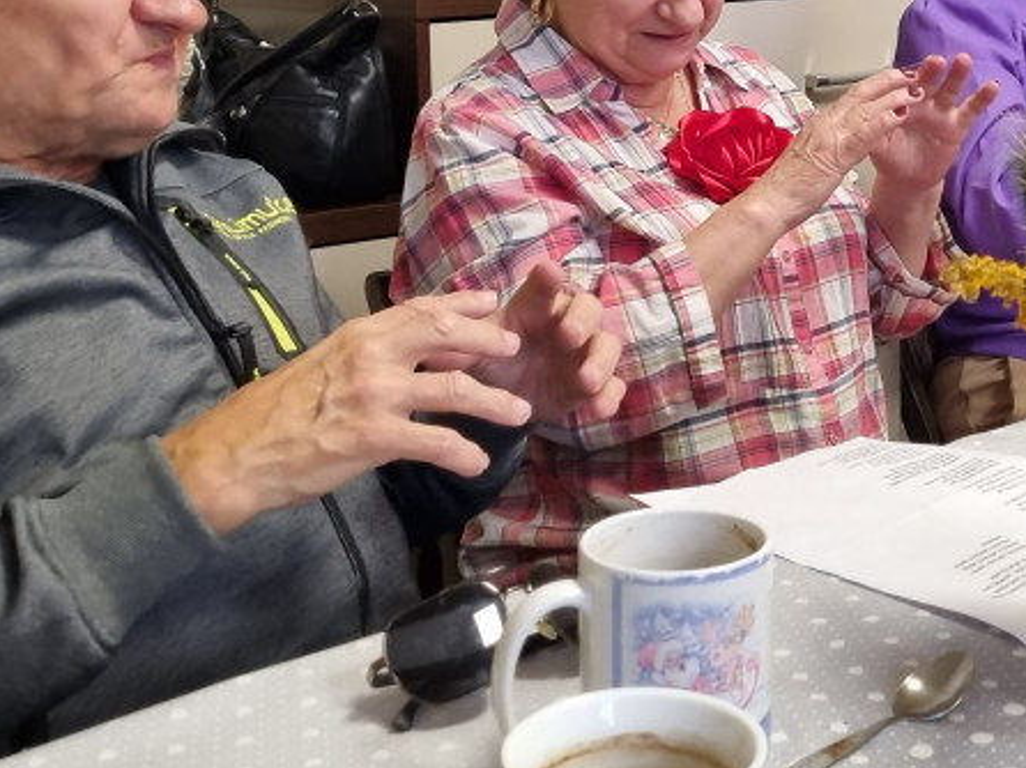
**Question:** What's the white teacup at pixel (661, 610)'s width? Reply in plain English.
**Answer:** To grasp the white teacup at pixel (661, 610), the gripper must open about 3.0 in.

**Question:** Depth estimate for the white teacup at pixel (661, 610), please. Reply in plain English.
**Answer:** From the lens, the white teacup at pixel (661, 610) is about 35.0 in away.

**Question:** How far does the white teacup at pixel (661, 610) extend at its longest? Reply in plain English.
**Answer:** End to end, the white teacup at pixel (661, 610) spans about 4.5 in.

